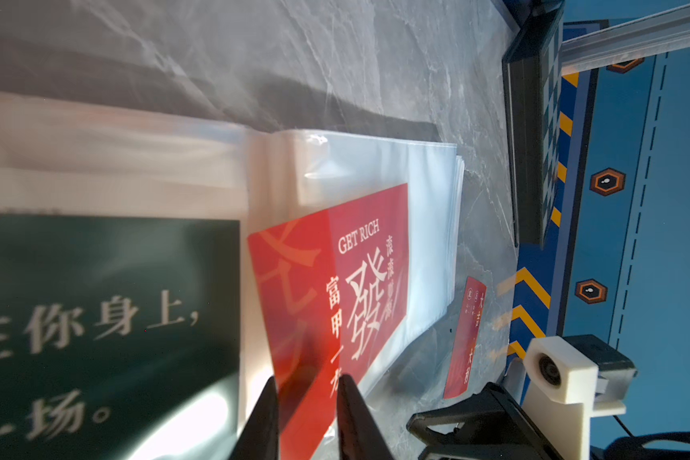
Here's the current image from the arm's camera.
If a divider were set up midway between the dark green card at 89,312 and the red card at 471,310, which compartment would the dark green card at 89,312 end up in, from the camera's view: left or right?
left
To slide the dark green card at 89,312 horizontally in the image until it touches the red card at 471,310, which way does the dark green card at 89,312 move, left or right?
right
